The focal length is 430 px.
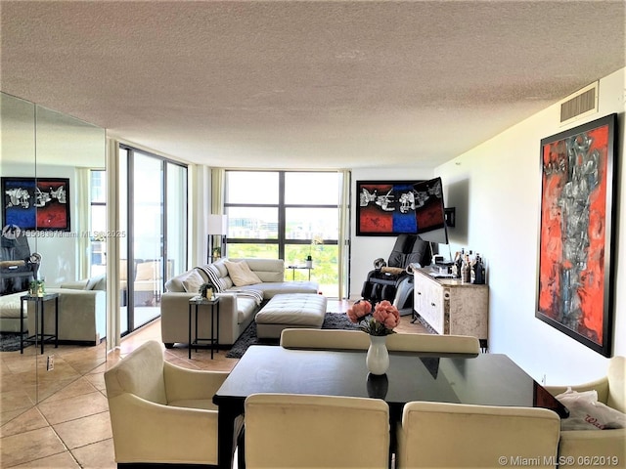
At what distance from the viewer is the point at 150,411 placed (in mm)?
2023

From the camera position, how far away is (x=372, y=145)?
5.30 m

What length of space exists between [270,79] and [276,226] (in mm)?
5584

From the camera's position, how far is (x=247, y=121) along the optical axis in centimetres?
403

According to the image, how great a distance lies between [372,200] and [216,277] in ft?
11.0

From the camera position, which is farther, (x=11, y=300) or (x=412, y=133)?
(x=412, y=133)

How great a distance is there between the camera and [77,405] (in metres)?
3.45

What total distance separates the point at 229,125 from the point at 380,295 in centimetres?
433

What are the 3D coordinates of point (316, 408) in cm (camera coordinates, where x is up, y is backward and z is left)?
(-67, -166, -1)

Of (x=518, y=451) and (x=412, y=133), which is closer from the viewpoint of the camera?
(x=518, y=451)

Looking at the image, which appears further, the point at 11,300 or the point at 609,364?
the point at 11,300

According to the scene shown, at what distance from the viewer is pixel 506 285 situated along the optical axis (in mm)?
4242

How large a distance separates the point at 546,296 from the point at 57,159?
420 cm

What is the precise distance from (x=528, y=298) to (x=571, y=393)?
5.52 ft

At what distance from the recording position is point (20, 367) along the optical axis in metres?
3.44

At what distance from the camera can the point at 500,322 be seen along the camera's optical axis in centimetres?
439

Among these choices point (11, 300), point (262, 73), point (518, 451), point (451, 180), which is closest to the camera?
point (518, 451)

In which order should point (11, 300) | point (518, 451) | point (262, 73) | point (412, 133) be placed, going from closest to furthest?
point (518, 451), point (262, 73), point (11, 300), point (412, 133)

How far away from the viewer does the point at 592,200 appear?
2688mm

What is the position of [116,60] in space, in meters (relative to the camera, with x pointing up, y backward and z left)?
(0.98, -2.42, 1.10)

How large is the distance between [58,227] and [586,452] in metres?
4.02

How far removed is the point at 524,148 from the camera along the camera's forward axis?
3.85 m

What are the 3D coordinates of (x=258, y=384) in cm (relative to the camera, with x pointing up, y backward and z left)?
(-72, -208, 26)
